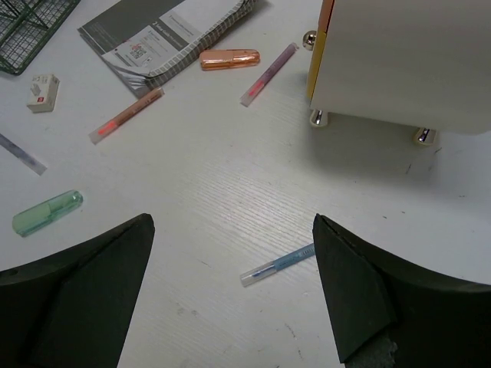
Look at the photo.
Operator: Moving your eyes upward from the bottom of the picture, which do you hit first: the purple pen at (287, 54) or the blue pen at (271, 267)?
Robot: the blue pen
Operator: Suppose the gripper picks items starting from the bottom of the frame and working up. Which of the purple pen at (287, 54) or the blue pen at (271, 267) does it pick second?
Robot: the purple pen
